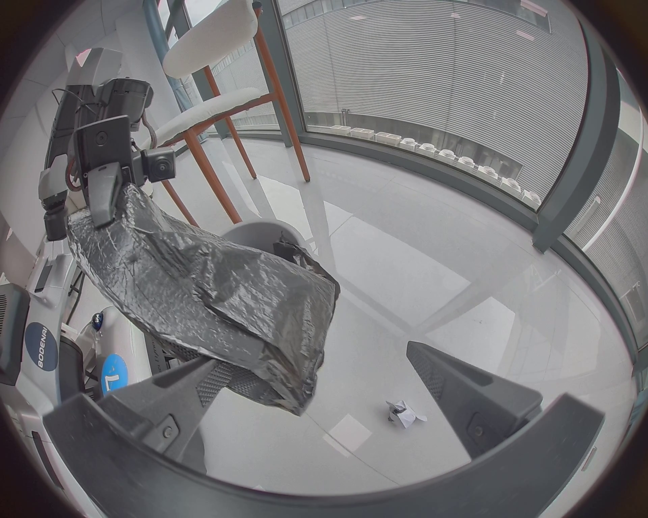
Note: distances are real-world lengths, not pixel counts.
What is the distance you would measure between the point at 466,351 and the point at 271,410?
0.458 m

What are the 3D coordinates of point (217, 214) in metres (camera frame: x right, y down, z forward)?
(-0.491, -0.209, 0.731)

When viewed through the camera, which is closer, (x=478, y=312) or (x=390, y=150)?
(x=478, y=312)

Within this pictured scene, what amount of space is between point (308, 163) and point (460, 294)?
2.895 ft

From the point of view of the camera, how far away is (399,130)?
2.168 feet

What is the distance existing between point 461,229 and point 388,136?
0.581 m

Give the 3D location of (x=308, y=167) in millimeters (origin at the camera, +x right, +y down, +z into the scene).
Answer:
(-68, -469, 831)

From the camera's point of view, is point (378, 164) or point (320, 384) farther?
point (378, 164)

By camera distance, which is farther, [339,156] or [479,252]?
[339,156]

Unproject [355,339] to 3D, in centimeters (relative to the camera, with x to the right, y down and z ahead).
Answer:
(7.4, 18.1, 36.8)

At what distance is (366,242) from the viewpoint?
508 millimetres

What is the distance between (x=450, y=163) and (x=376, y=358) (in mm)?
815

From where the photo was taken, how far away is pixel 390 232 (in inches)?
20.26

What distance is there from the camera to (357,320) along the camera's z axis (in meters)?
0.389

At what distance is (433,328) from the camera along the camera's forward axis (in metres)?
0.343

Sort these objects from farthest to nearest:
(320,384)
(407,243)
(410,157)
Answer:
1. (410,157)
2. (407,243)
3. (320,384)

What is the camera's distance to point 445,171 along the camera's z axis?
58.9 centimetres

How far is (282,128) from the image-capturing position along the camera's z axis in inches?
38.35

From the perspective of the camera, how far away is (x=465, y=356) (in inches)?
11.37

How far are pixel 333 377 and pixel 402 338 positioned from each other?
0.173 m

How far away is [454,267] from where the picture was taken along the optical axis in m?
0.412

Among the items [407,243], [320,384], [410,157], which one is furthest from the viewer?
[410,157]

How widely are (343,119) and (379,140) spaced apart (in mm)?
249
